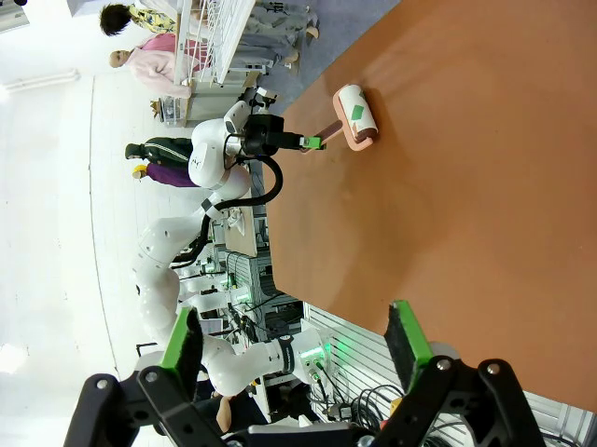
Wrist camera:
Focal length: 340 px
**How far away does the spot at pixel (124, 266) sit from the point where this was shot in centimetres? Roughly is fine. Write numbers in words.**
three hundred fourteen centimetres

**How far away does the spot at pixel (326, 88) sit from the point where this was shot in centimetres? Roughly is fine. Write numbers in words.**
eighty-one centimetres

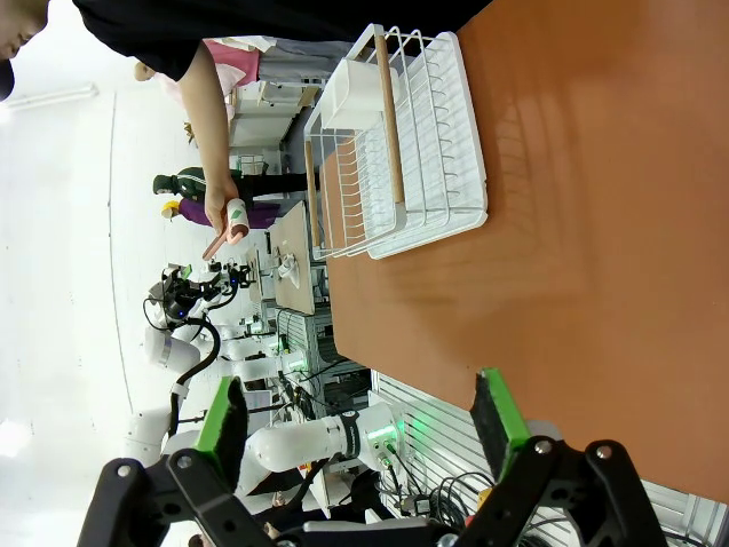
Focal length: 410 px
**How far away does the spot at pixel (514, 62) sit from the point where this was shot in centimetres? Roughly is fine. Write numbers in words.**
forty-eight centimetres

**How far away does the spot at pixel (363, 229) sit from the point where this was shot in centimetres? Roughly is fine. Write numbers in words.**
one hundred one centimetres

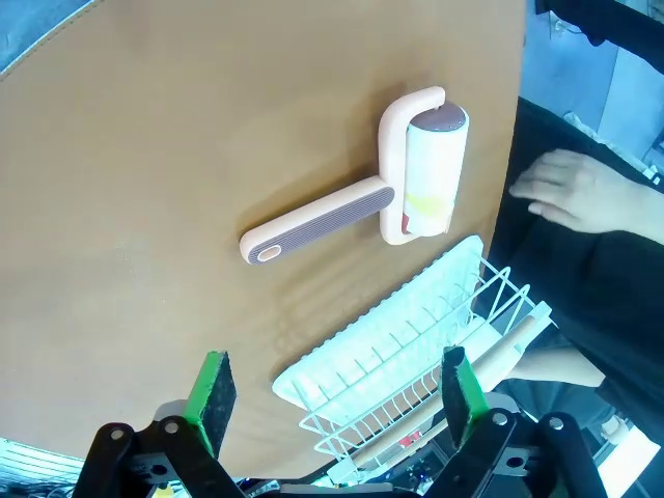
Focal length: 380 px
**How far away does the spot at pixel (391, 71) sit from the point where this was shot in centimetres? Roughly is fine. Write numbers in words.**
twenty-two centimetres

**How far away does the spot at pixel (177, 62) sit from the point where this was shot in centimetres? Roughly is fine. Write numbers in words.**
fifteen centimetres

